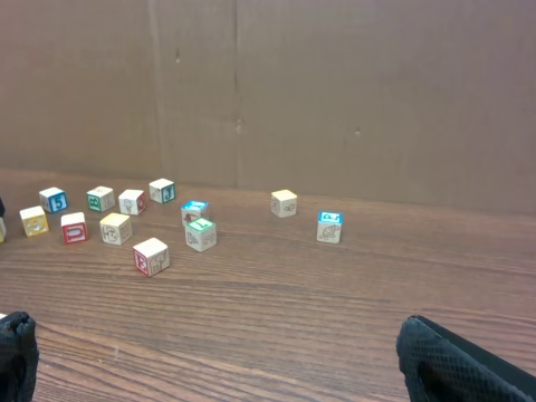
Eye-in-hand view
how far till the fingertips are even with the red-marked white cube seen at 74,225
13.9 in ahead.
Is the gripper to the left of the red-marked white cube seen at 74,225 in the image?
No
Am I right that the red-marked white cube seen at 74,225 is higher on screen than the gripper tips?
Yes.
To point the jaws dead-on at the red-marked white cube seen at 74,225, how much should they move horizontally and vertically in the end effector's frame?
You'd move 8.1 in to the left and 6.3 in down.
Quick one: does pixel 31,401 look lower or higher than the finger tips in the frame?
In the frame, pixel 31,401 appears lower than the finger tips.
